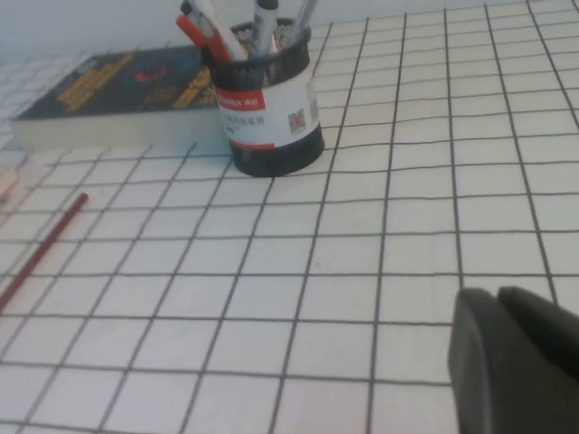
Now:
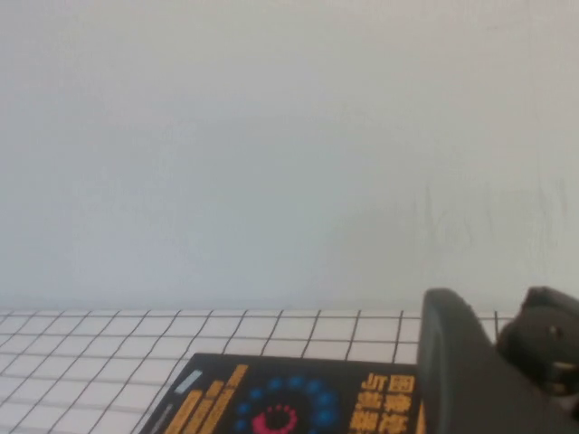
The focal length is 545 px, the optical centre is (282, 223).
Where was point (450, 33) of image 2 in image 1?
out of view
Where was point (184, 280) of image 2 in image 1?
[84, 19]
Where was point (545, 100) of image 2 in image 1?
out of view
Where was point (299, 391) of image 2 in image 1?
[171, 60]
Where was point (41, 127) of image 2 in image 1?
out of view
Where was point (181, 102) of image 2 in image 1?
out of view
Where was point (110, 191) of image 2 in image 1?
out of view
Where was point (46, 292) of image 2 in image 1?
out of view
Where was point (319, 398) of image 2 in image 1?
[185, 60]
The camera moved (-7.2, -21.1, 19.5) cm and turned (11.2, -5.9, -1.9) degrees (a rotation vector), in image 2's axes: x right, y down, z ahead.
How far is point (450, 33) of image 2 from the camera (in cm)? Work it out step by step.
Same point in image 1: out of view, so can't triangulate
Depth by eye ≈ 44.7 cm
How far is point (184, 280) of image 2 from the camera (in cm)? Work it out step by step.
Same point in image 1: (84, 19)
Lens distortion: small
Corrected for the turn = (84, 19) rotated by (-11.2, 5.9, 1.9) degrees = (158, 133)
Disparity in y = 133 - 280 = -147 px
Pixels from centre = 133 - 223 = -90 px
Depth = (focal length * move down - pixels from centre * move ahead) / disparity = (545 * (-21.1) - (-90) * 19.5) / (-147) = (-11499.5 - (-1755)) / (-147) = -9744.5 / (-147) = 66.3 cm
